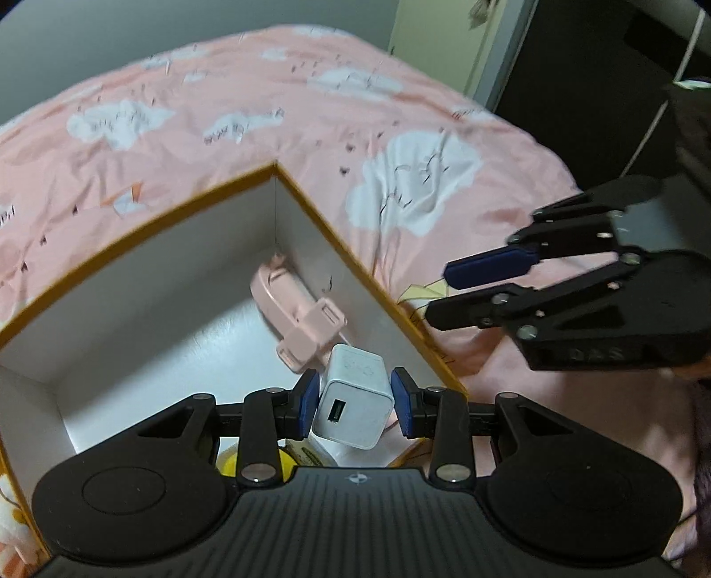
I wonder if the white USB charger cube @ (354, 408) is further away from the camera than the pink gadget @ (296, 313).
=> No
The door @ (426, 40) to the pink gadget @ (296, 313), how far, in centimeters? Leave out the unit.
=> 225.3
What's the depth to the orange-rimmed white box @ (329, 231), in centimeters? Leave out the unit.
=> 21.8
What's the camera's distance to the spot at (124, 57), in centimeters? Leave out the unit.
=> 106.0
